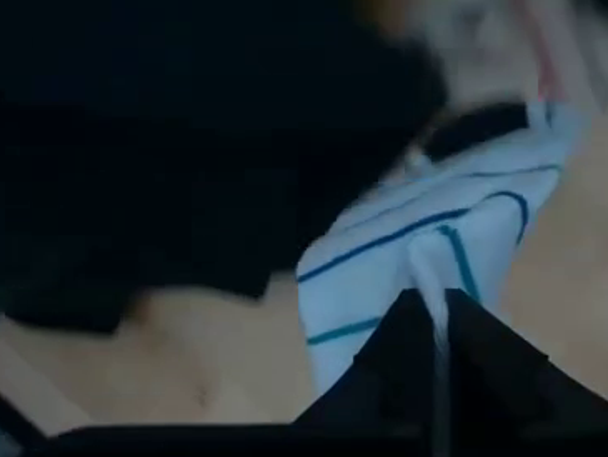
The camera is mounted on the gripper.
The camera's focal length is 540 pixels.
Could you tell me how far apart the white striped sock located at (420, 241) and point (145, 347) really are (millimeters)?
275
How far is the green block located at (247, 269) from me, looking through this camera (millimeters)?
can't see any green block
